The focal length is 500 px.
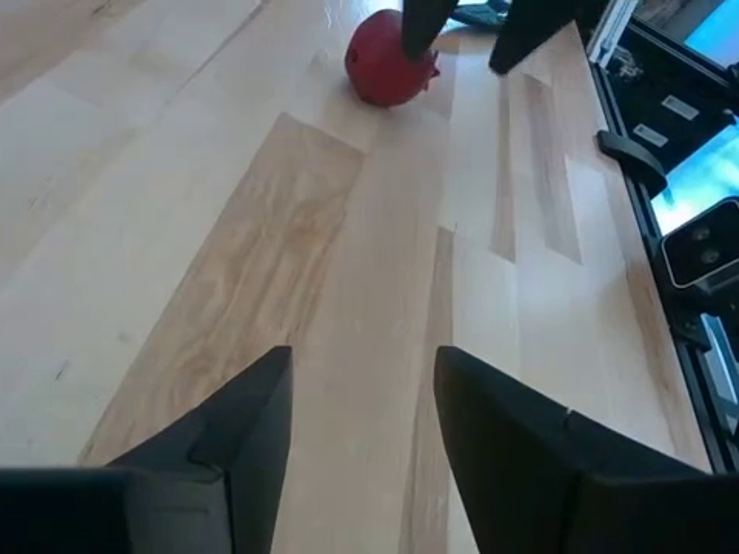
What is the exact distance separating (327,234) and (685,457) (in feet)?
0.593

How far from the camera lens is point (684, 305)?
28.5 cm

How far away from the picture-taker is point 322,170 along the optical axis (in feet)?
0.748

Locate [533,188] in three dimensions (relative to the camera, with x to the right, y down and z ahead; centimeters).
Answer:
(9.6, -5.2, 30.5)

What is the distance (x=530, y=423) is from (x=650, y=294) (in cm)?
25.9

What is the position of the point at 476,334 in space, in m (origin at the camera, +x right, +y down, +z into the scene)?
(0.044, 0.024, 0.210)

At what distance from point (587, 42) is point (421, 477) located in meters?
0.550

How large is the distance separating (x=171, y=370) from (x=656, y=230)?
1.061ft

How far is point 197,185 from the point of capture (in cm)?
18.9

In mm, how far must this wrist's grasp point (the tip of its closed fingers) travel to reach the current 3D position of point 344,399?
58

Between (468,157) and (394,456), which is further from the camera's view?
(468,157)

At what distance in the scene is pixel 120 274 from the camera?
15.3 cm

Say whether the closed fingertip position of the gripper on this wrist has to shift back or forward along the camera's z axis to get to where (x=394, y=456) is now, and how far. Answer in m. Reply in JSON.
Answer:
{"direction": "forward", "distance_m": 0.051}

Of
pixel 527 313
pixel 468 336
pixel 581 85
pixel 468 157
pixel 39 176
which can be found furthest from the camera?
pixel 581 85

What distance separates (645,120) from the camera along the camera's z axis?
2.153ft

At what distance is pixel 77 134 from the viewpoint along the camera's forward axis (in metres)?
0.177

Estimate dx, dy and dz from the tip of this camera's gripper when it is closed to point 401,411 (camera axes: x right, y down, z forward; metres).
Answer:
(0.010, 0.026, 0.061)

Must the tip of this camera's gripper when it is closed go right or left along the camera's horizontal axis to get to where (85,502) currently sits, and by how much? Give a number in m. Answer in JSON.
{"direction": "left", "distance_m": 0.020}

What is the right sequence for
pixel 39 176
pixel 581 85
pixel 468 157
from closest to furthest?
1. pixel 39 176
2. pixel 468 157
3. pixel 581 85

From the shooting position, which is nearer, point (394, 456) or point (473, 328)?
point (394, 456)

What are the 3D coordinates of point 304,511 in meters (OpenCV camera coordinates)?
(-0.018, 0.066, 0.137)

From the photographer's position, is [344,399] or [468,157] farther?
[468,157]

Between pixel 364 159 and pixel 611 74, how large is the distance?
51.7 centimetres

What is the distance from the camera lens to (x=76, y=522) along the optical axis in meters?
0.033

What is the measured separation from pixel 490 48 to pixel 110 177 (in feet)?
1.126

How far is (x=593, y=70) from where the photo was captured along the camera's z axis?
0.506m

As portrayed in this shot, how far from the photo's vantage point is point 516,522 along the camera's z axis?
0.239ft
